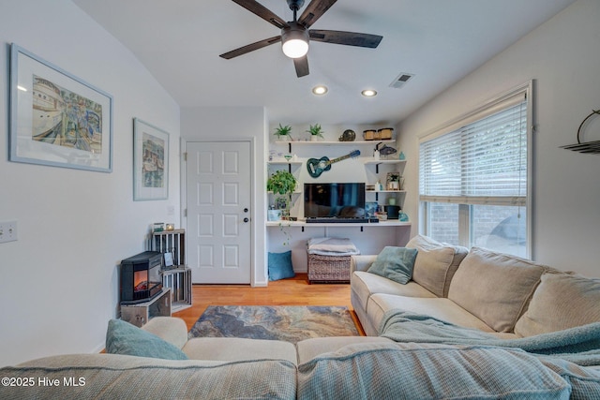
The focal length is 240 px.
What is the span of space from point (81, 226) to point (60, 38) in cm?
130

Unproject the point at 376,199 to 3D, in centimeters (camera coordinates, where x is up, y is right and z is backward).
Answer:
(2, 126, -400)

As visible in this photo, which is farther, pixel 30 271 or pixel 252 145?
pixel 252 145

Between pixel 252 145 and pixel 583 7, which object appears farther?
pixel 252 145

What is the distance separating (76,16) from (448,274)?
3498mm

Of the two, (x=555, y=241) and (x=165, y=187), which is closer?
(x=555, y=241)

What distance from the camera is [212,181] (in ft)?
11.2

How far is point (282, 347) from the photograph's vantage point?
1.34 metres

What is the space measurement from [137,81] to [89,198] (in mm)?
1301

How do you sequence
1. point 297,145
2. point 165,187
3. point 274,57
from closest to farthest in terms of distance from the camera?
point 274,57, point 165,187, point 297,145

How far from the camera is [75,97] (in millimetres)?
1755

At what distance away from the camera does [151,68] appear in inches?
101

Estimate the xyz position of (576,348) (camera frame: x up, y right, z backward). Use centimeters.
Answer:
(-55, 102, -90)

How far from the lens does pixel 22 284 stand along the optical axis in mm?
1405

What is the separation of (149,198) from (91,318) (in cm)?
122

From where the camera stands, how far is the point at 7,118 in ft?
4.38

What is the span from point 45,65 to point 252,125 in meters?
2.06

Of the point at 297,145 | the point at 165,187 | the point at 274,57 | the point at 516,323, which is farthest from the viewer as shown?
the point at 297,145

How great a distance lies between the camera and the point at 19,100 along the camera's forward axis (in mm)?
1381

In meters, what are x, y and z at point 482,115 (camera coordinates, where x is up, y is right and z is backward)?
(0.75, 1.62, -2.16)

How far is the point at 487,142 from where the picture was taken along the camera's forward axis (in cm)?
214

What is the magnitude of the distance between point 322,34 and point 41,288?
2.40 m

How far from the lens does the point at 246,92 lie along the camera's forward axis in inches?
117
